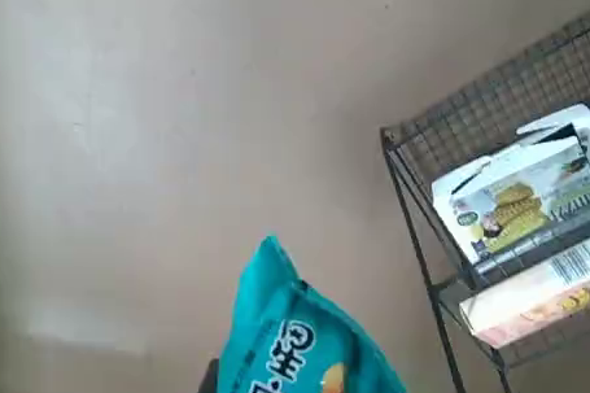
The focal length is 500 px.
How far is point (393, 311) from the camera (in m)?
0.59
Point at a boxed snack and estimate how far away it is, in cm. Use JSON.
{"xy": [519, 188], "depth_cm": 45.0}
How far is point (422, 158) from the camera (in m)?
0.51
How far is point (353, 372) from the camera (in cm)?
12.0
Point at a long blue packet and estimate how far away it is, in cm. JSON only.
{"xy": [292, 341], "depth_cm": 11.6}
